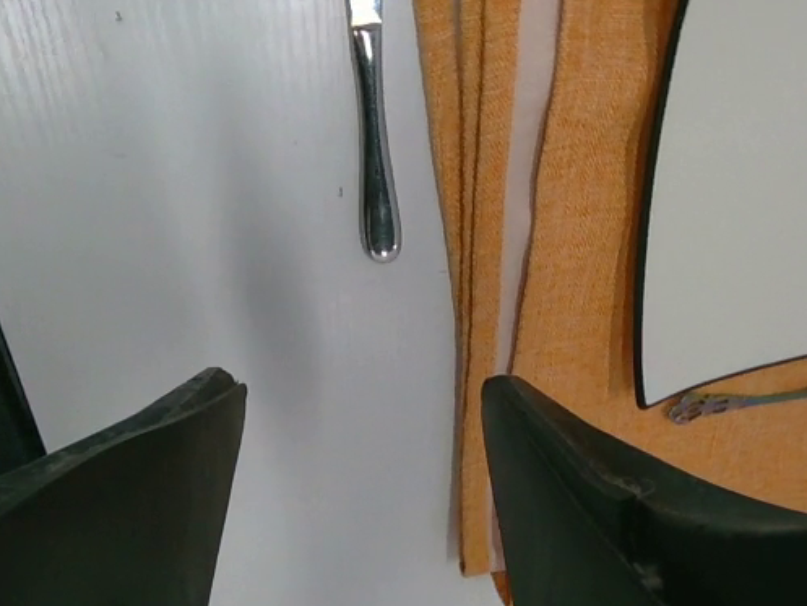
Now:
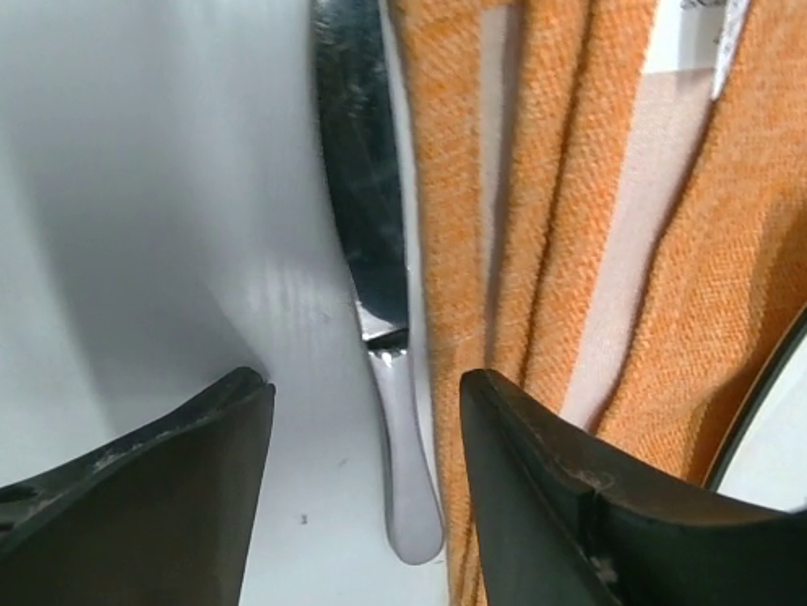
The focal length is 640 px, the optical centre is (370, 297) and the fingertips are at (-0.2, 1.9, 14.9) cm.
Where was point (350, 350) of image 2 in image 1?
[343, 32]
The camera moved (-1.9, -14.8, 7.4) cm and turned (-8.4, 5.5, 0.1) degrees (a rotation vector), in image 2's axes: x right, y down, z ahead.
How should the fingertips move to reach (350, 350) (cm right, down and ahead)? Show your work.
In image 1: (343, 32)
Lens distortion: small
With the camera's turn undone = (343, 32) rotated by (8.4, -5.5, -0.1) degrees = (276, -89)
Shift in y = -89 - 350 = -439 px
Pixels from centre = -89 - 297 = -386 px
Depth = (focal length * move down - pixels from centre * move ahead) / shift = (640 * (-14.8) - (-386) * 7.4) / (-439) = (-9472 - (-2856.4)) / (-439) = -6615.6 / (-439) = 15.1 cm
Right of the camera = (x - centre x) * depth / focal length = (350 - 370) * 15.1 / 640 = -0.5 cm
Down from the camera = (y - centre y) * depth / focal length = (350 - 297) * 15.1 / 640 = 1.3 cm
From the fingertips = (right, down, depth) - fingertips = (-0.5, 1.3, 15.1) - (-0.2, 1.9, 14.9) = (-0.3, -0.6, 0.2) cm
Between the fingers? maybe
